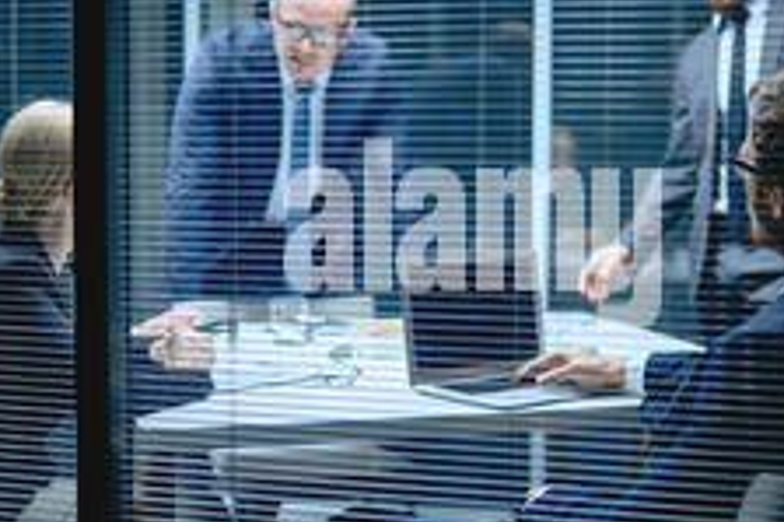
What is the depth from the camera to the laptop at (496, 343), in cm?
213.7
